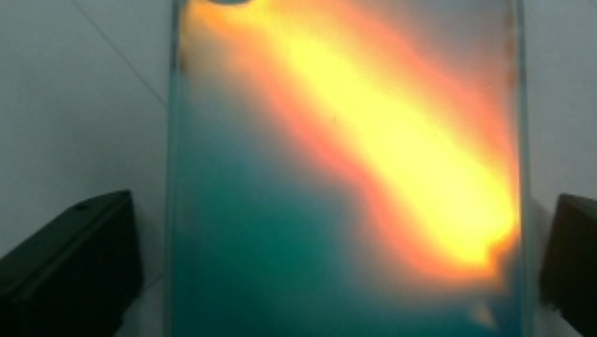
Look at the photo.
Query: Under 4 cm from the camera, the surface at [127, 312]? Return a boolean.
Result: false
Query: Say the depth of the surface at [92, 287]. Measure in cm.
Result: approximately 7.0 cm
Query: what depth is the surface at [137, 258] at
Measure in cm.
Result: approximately 9.4 cm
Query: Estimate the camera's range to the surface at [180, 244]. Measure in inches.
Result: approximately 3.8 in
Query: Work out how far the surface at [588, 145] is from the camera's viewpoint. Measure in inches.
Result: approximately 3.9 in
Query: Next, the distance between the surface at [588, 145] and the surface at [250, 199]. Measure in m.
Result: approximately 0.080 m
